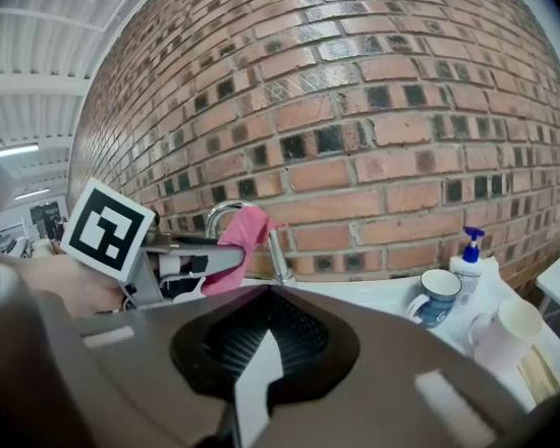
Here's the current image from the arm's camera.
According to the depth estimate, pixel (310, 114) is 24.2 cm from the camera.
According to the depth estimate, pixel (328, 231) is 30.2 cm from the camera.
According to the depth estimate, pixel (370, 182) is 25.2 cm from the camera.
